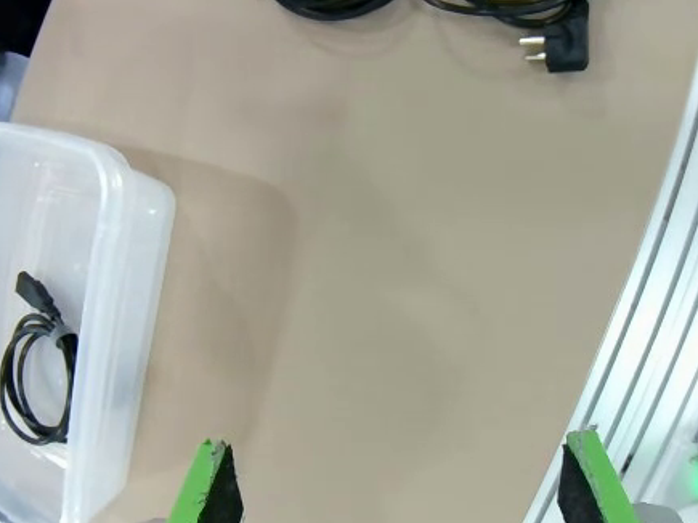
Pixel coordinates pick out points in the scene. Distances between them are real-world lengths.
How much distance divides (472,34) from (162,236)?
11.33 inches

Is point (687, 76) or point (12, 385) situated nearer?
point (687, 76)

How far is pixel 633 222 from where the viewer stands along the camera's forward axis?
1.248ft

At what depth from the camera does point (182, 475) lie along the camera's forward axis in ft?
1.609

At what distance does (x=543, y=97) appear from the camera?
39.6cm

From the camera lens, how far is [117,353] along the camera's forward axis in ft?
1.369

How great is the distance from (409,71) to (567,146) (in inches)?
5.08

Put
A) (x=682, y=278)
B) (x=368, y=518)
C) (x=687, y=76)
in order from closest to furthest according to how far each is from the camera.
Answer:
(x=687, y=76), (x=368, y=518), (x=682, y=278)

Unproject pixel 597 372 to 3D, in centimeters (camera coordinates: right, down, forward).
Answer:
(24.0, 10.7, 52.1)

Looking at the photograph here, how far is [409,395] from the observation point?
16.79 inches

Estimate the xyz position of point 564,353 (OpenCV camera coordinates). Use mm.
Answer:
(154, 66, 396)

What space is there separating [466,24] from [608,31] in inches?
4.25

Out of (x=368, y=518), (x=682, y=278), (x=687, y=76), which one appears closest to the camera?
(x=687, y=76)

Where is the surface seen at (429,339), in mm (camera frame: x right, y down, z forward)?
(59, 57, 422)

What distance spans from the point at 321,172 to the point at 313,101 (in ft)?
0.186

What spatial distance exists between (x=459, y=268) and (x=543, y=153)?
104 millimetres

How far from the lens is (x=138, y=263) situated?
1.390 ft

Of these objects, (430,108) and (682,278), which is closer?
(430,108)

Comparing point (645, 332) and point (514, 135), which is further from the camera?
point (645, 332)

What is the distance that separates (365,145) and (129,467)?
35.5 centimetres

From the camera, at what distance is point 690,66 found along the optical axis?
36.5 cm

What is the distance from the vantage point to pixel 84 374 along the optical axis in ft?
1.217

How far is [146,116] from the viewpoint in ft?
1.587
